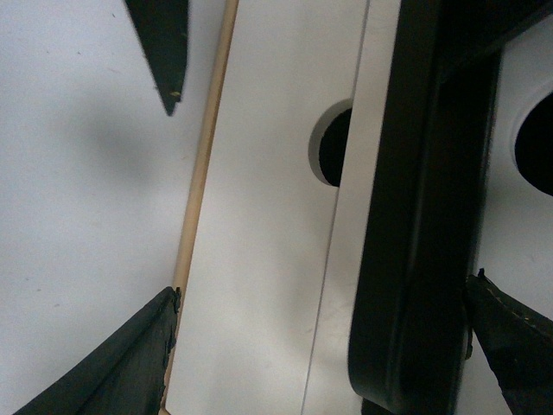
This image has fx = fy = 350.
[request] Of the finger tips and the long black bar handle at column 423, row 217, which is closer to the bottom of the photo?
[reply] the finger tips
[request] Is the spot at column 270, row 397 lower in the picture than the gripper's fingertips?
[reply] yes
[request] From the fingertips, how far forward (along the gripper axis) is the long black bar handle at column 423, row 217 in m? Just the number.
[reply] 0.007
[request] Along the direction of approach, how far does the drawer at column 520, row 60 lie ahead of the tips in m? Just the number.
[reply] 0.042
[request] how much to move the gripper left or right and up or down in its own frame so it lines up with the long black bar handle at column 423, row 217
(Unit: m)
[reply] right 0.033 / up 0.020
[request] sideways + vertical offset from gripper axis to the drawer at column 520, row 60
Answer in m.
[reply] right 0.069 / up 0.057
